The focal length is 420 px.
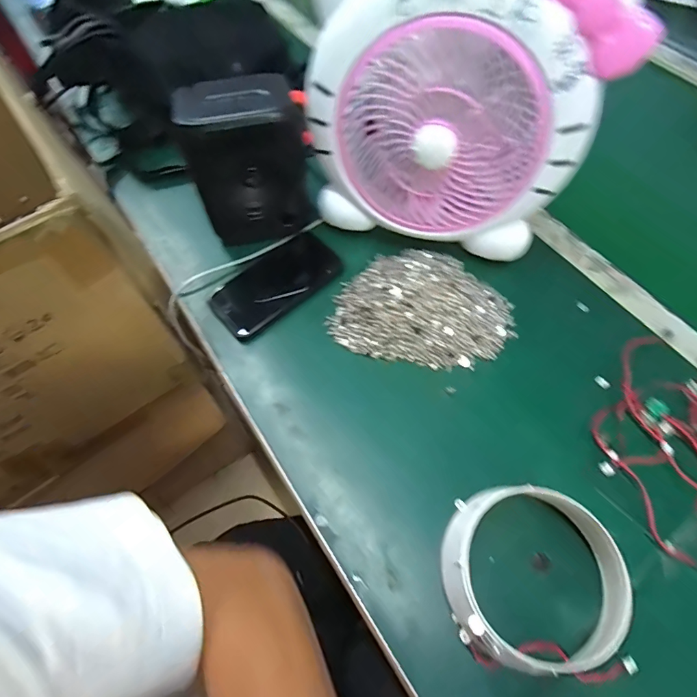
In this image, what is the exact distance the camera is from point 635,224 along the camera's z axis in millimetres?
1053

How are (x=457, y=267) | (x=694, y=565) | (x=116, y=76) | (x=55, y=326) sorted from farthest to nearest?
(x=116, y=76) > (x=457, y=267) > (x=55, y=326) > (x=694, y=565)

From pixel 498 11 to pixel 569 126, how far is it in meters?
0.108

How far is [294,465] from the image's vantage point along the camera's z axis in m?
0.383

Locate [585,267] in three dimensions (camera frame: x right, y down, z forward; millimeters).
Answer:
(275, -94, 488)

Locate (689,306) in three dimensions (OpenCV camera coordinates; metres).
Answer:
(0.820, -0.101, 1.009)

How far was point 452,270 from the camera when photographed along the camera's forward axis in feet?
1.558

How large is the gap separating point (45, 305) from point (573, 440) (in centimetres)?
49.3

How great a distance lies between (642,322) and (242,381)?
425 mm

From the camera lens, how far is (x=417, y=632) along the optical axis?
0.322m

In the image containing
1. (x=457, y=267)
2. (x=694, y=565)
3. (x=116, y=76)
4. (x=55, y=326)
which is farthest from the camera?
(x=116, y=76)

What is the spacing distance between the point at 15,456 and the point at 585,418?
0.620 metres

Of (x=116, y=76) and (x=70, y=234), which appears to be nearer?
(x=70, y=234)

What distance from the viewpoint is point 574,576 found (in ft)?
1.111

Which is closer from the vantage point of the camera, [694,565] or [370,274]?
[694,565]

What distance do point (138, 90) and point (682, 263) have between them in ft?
3.898

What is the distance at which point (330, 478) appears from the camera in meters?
0.374

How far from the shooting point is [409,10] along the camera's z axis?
1.054 ft

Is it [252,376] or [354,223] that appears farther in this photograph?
[354,223]

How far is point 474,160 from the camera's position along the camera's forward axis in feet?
1.253

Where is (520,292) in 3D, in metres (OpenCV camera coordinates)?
(0.194, -0.064, 0.472)

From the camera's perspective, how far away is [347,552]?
1.147 ft

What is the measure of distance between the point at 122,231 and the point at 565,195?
1.096 m
